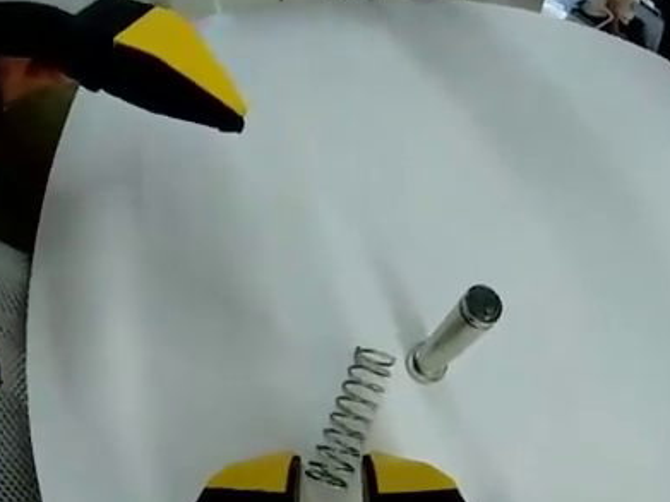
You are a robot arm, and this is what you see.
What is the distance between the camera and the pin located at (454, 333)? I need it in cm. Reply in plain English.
From where the picture was taken, the pin located at (454, 333) is about 9.7 centimetres away.
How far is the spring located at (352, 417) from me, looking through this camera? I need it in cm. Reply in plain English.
The range from the camera to the spring located at (352, 417) is 13.1 centimetres.
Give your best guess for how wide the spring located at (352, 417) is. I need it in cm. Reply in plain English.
The width across the spring located at (352, 417) works out to 1.6 centimetres.
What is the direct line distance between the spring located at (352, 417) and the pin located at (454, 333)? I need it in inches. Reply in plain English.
The real-world distance between the spring located at (352, 417) and the pin located at (454, 333) is approximately 2.2 inches.
